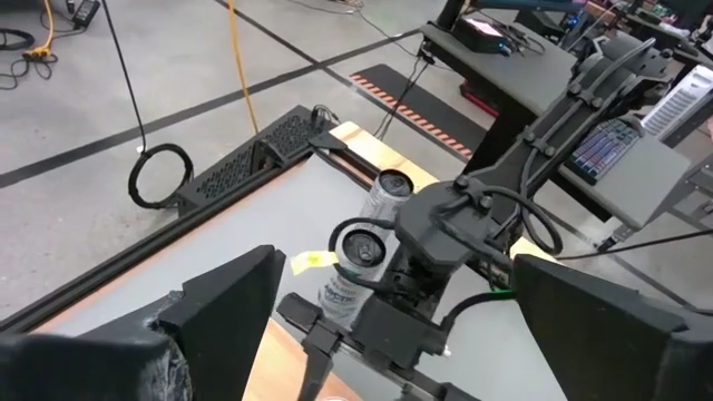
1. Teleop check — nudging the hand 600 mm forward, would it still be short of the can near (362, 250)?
No
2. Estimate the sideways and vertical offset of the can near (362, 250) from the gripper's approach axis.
8 mm to the left, 139 mm down
